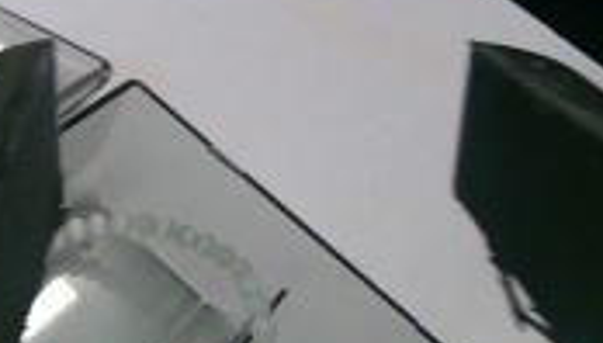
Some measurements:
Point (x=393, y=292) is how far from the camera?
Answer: 247 mm
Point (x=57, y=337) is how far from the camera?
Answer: 180 mm
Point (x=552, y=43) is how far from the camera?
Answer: 417 mm
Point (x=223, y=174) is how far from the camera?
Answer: 180 mm
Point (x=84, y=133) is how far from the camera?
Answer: 176 mm
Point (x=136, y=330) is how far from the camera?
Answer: 193 mm
